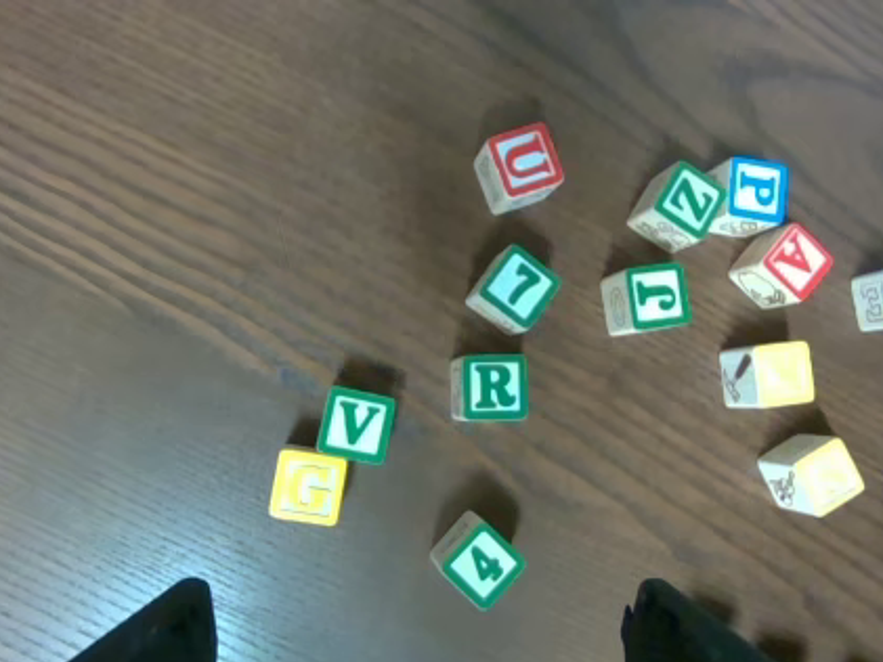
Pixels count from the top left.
> If the robot turns its camera a little to the left, does the yellow-faced cube at (307, 489) move toward the middle of the view?
yes
> Does the yellow-faced cube at (307, 489) come after or before the image centre in a right-to-left scan?
after
